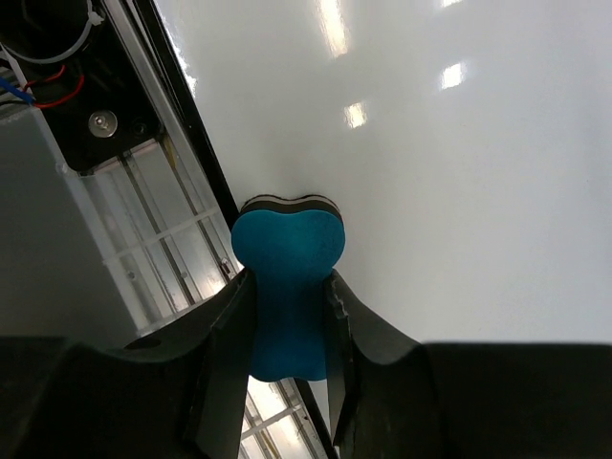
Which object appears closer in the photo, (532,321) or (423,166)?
(423,166)

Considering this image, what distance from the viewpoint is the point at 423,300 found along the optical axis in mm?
171

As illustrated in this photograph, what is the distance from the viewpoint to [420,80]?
133 millimetres

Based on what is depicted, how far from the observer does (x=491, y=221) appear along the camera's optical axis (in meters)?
0.160

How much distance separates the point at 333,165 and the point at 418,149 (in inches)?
1.34

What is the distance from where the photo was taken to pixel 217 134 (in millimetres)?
132

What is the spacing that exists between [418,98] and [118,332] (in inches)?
9.63

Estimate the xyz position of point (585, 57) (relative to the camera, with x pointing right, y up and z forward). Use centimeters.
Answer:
(10.1, 6.4, 13.4)

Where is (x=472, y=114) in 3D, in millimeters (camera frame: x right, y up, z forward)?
(63, 46, 141)

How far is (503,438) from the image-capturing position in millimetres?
29

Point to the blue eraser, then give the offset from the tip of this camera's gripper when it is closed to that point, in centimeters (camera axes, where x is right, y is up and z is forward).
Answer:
(287, 253), offset (0.0, 1.0, -2.1)

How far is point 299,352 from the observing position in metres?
0.140

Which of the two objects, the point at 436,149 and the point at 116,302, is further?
the point at 116,302

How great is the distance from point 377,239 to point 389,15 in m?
0.082

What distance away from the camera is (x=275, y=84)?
0.418ft

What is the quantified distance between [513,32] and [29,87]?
0.291 m

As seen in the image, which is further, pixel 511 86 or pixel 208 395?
pixel 511 86

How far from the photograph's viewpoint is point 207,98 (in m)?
0.128
